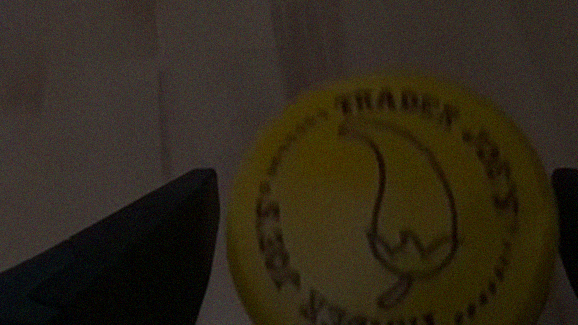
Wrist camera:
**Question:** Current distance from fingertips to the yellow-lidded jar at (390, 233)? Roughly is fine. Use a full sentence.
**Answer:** The straight-line distance between the gripper tips and the yellow-lidded jar at (390, 233) is 0.03 m.

